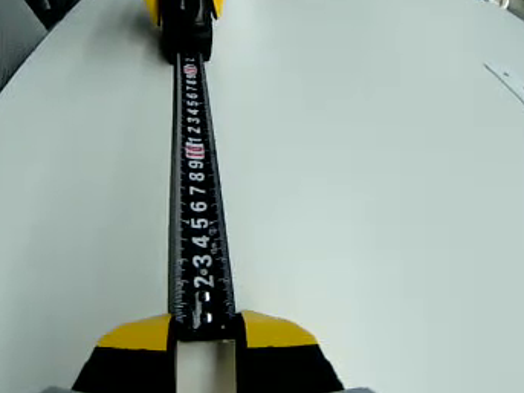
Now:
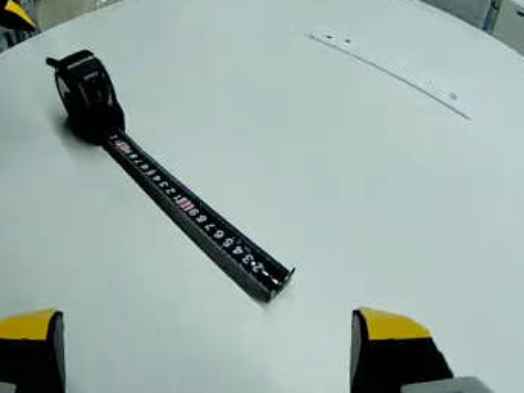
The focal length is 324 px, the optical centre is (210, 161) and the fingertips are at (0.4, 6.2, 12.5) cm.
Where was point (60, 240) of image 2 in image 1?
[62, 132]
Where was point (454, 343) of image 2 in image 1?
out of view
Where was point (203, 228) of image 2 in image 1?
[188, 190]
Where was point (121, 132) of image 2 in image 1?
[201, 58]
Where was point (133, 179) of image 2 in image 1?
[175, 107]
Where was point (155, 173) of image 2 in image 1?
[196, 106]
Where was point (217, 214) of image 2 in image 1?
[218, 183]
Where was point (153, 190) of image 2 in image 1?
[179, 122]
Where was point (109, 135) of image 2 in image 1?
[186, 55]
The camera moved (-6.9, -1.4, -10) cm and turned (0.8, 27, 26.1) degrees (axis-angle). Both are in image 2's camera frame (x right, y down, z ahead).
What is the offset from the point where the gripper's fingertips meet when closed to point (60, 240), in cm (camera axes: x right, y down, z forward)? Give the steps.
In image 1: (62, 132)
Lens distortion: large, but it mostly cancels out here
Corrected for the turn = (62, 132) rotated by (-0.8, -27, -26.1) degrees = (-186, 269)
Shift in x = -186 - 60 = -246 px
Pixels from centre = -186 - 210 = -396 px
Depth = (focal length * move right - pixels from centre * move ahead) / shift = (324 * (-6.9) - (-396) * (-10)) / (-246) = (-2235.6 - 3960) / (-246) = -6195.6 / (-246) = 25.2 cm
Right of the camera: about -13.0 cm
Down from the camera: about 6.9 cm
From the fingertips = (right, down, depth) - fingertips = (-13.0, 6.9, 25.2) - (0.4, 6.2, 12.5) = (-13.4, 0.7, 12.7) cm
Is that point where the fingertips would close? no
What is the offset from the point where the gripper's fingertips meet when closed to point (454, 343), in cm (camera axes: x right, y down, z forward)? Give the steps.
In image 1: out of view, so can't triangulate
Depth by eye: about 16.4 cm
Right of the camera: about 18.6 cm
Down from the camera: about 13.9 cm
From the fingertips = (right, down, depth) - fingertips = (18.6, 13.9, 16.4) - (0.4, 6.2, 12.5) = (18.2, 7.7, 3.9) cm
Is that point where the fingertips would close? no
